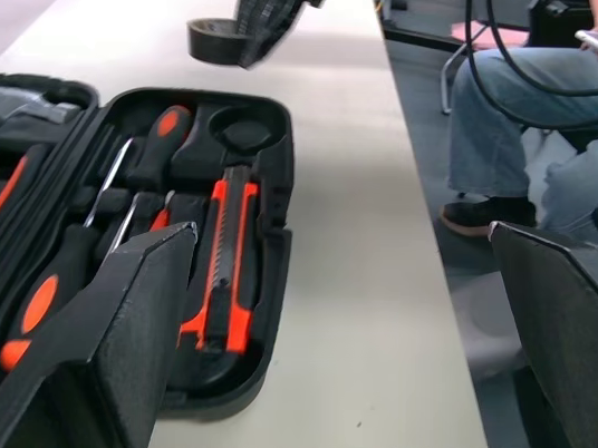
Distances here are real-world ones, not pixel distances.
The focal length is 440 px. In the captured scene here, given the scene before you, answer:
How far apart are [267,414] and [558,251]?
0.17 m

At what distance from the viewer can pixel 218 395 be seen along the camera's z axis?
0.654 feet

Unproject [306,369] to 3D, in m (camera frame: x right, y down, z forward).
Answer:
(0.004, 0.075, 0.229)

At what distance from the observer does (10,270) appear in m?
0.23

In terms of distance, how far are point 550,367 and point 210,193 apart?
0.815ft

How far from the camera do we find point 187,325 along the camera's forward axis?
22.0cm

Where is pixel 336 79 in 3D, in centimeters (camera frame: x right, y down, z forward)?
(3.6, -14.1, 42.7)

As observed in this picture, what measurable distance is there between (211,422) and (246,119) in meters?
0.22

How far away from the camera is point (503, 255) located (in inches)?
3.82

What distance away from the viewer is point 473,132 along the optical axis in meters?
1.03

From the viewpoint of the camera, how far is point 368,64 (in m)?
0.46

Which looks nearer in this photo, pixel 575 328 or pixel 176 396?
pixel 575 328

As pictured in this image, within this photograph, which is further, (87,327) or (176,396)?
(176,396)

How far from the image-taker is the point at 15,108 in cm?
32.4

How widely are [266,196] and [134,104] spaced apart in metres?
0.15

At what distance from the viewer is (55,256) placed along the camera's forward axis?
24.0cm

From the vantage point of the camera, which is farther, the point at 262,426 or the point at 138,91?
the point at 138,91

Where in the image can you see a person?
[555,114]
